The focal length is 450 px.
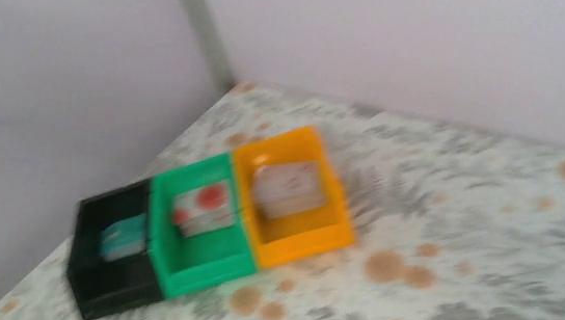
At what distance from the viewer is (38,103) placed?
66.3 cm

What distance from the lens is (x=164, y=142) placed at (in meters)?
0.871

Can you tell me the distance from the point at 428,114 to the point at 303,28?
23.7cm

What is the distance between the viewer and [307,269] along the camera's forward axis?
21.70 inches

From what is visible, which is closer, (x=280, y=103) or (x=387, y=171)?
(x=387, y=171)

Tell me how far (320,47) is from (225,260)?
1.273 ft

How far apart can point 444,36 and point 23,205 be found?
66.6 centimetres

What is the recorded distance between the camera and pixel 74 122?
715mm

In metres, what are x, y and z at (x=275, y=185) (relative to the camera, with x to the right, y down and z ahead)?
(-0.010, 0.036, 0.615)

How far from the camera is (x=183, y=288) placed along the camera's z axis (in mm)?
536

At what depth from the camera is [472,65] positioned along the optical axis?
603mm

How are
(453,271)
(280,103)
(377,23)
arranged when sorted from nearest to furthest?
(453,271) < (377,23) < (280,103)

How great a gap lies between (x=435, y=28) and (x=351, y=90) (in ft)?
0.636

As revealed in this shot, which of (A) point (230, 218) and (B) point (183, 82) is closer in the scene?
(A) point (230, 218)

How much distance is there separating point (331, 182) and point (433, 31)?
0.788ft

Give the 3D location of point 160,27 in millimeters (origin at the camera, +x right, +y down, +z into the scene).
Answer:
(-219, -235, 800)

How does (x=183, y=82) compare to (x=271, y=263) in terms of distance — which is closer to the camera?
(x=271, y=263)

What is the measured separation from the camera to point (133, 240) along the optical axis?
63.2 cm

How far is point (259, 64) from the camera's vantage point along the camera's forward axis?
86.8 cm

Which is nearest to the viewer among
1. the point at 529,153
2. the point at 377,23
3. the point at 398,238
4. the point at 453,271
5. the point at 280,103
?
the point at 453,271

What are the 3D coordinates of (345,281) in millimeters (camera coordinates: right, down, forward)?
(74, 144, 527)

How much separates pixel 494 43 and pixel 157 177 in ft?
1.538

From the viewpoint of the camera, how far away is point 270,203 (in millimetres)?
604
